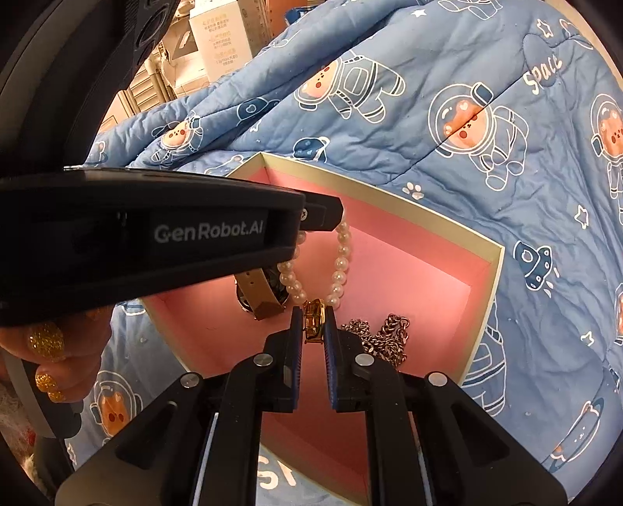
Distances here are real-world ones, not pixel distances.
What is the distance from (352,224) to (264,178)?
0.297 feet

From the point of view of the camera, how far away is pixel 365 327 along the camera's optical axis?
0.14 metres

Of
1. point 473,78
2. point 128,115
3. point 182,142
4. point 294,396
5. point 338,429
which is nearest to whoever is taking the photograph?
point 294,396

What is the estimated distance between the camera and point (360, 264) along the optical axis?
0.17 metres

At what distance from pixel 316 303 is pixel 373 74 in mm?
195

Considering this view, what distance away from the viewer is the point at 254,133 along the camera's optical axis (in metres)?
0.26

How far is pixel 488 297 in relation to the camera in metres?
0.10

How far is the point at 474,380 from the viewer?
0.11m

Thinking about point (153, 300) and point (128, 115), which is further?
point (128, 115)

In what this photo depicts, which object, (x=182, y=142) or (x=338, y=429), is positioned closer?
(x=338, y=429)

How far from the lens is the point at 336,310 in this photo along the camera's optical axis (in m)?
0.15

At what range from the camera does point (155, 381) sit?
13.1 centimetres

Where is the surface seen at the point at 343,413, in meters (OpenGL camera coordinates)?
(0.019, -0.094, -0.115)

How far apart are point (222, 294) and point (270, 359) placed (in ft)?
0.35

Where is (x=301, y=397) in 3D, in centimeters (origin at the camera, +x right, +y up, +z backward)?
(-0.6, -8.7, -12.4)

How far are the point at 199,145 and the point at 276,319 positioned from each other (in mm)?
250

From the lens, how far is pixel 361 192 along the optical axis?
0.16 m
